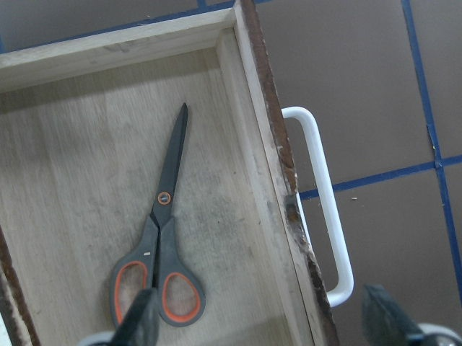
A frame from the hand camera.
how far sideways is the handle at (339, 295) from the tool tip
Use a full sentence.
The sideways correction needed to align the end effector with the handle at (339, 295) is 7.4 cm to the right.
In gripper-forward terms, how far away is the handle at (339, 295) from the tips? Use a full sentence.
The axial distance from the jaws to the handle at (339, 295) is 10.8 cm.
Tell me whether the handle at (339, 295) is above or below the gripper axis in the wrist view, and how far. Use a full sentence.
In tool coordinates, the vertical delta from the gripper's pointing axis to the handle at (339, 295) is 5.2 cm down.
